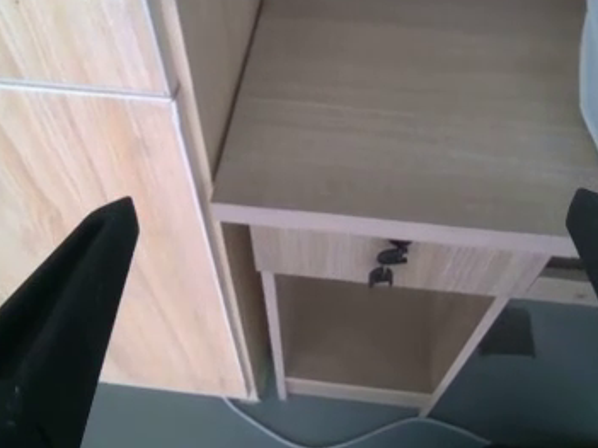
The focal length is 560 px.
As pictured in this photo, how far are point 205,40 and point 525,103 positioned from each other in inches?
13.09

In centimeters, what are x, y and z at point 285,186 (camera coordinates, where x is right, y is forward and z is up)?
(-1.3, 51.4, 3.3)

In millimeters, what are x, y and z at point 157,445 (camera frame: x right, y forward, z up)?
(-275, 1081, -430)

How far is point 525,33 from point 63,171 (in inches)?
20.31

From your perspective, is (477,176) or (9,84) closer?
(9,84)

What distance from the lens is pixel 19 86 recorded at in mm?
425

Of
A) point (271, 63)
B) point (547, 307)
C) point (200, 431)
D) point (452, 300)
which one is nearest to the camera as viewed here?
point (271, 63)

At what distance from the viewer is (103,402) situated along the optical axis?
112.4cm

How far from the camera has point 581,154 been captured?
54.4cm

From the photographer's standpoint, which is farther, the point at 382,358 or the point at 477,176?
the point at 382,358

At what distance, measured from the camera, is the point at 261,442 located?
3.558 feet

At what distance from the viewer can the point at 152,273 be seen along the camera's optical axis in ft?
2.155

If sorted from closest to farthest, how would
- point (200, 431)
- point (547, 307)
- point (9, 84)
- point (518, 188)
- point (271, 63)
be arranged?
point (9, 84), point (518, 188), point (271, 63), point (200, 431), point (547, 307)

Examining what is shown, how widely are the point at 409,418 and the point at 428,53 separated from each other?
29.73 inches

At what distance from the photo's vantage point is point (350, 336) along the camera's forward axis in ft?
3.506

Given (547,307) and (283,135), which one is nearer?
(283,135)

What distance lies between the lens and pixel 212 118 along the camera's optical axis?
0.501 m

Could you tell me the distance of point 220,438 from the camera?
42.87 inches

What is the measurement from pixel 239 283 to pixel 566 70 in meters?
0.444

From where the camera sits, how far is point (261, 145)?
1.777 feet

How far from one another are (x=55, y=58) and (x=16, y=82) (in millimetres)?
48

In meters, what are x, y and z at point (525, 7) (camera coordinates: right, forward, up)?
(0.266, 0.672, 0.254)

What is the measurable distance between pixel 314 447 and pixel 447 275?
62.8cm
